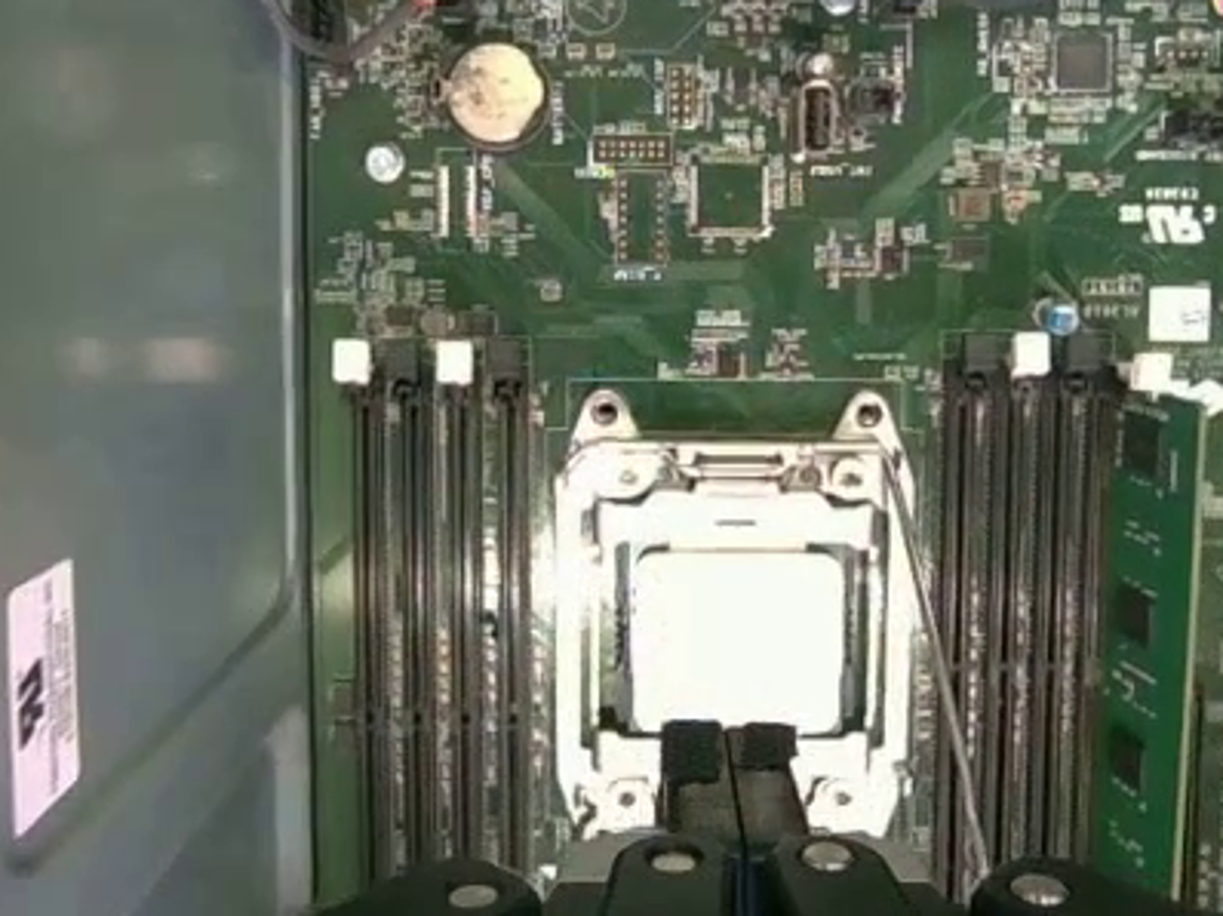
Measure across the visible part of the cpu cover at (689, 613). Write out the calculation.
Actual size ≈ 8.0 cm
Edges: (554, 613), (929, 613)
Apparent size = 929 − 554 = 375 px
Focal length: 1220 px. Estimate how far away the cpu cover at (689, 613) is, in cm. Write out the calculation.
Distance from the camera = focal length × actual size ÷ apparent size = 1220 × 8.0 ÷ 375 = 26.0 cm
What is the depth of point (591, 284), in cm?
25.6
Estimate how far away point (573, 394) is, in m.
0.258
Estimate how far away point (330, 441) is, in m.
0.257
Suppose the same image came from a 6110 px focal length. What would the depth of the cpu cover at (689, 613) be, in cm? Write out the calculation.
Distance from the camera = focal length × actual size ÷ apparent size = 6110 × 8.0 ÷ 375 = 130.3 cm
